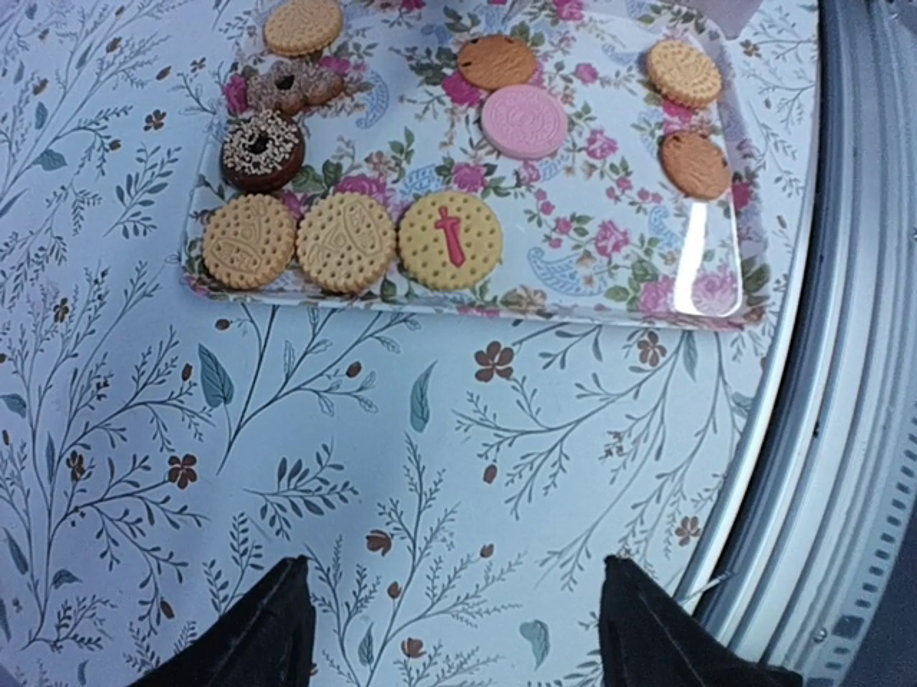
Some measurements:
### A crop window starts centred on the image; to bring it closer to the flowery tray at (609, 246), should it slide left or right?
right

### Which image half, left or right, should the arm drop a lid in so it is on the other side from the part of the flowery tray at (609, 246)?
left

